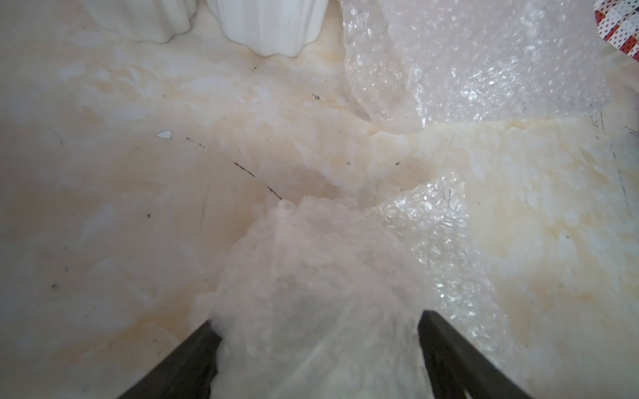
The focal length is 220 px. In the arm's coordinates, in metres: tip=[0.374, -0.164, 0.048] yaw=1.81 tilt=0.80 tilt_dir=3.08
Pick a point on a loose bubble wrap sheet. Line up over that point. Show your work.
Loose bubble wrap sheet: at (484, 62)
Where the gripper would land: (304, 309)
Gap right in the picture ≈ 0.111 m
Gap up in the picture ≈ 0.146 m
Picture right, in the arm's axes = (cos(yaw), sin(yaw)) = (cos(1.81), sin(1.81)) = (-0.237, 0.972)
Picture up, in the arm's axes = (-sin(yaw), cos(yaw)) = (-0.972, -0.237)
Move = gap right × picture right + gap up × picture up = 0.111 × (-0.237, 0.972) + 0.146 × (-0.972, -0.237) = (-0.168, 0.073) m
Target = tip + move = (0.374, -0.164) + (-0.168, 0.073) = (0.206, -0.091) m
Length of the move = √((-0.168)² + 0.073²) = 0.183 m
Lined up before the move (within 0.02 m)? 0.183 ≥ 0.02, so no
